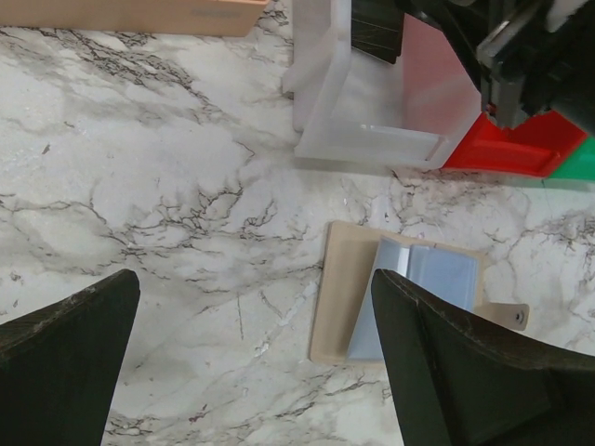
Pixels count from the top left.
- What distance is the spot at x=154, y=29 from the camera at?
[A] 127 millimetres
[B] 497 millimetres
[C] 65 millimetres
[D] 252 millimetres
- [D] 252 millimetres
- What distance is the spot at x=570, y=66 from the camera at?
[A] 148 millimetres
[B] 71 millimetres
- [A] 148 millimetres
- What distance is the spot at x=38, y=326 from the camera at?
[A] 43 millimetres
[B] 86 millimetres
- [B] 86 millimetres
- What distance is the spot at x=513, y=77 from the camera at?
[A] 78 millimetres
[B] 146 millimetres
- [B] 146 millimetres
- What distance is the spot at x=130, y=258 from the camera at?
[A] 129 millimetres
[B] 69 millimetres
[C] 242 millimetres
- [C] 242 millimetres
- What distance is the spot at x=506, y=133 from the camera at?
[A] 183 millimetres
[B] 808 millimetres
[C] 87 millimetres
[D] 384 millimetres
- [D] 384 millimetres
- Can you tell how far the spot at x=594, y=350 is from the camera?
[A] 221 millimetres
[B] 833 millimetres
[C] 429 millimetres
[D] 1618 millimetres
- [C] 429 millimetres
- How far are the spot at x=513, y=77 and the spot at x=154, y=29 from each other?
[A] 87 millimetres
[B] 136 millimetres
[C] 327 millimetres
[D] 211 millimetres
- [D] 211 millimetres
